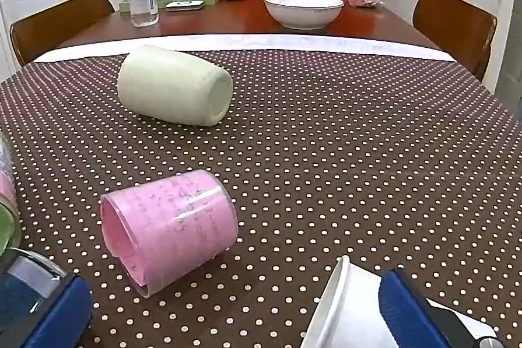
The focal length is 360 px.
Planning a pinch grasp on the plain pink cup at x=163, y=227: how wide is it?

5.8 centimeters

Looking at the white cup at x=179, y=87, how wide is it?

7.1 centimeters

